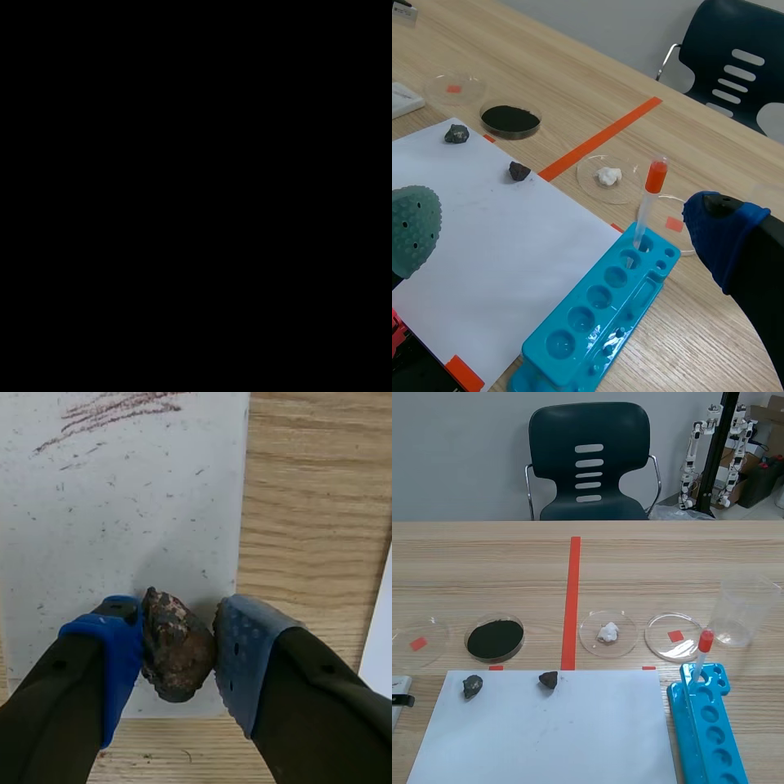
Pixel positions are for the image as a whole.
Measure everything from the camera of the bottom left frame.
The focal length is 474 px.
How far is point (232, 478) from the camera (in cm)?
10.4
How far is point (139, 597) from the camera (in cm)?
11.9
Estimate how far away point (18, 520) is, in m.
0.108
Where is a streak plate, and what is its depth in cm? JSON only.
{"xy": [108, 512], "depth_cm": 10.8}
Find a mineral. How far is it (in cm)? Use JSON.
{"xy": [174, 644], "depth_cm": 13.3}
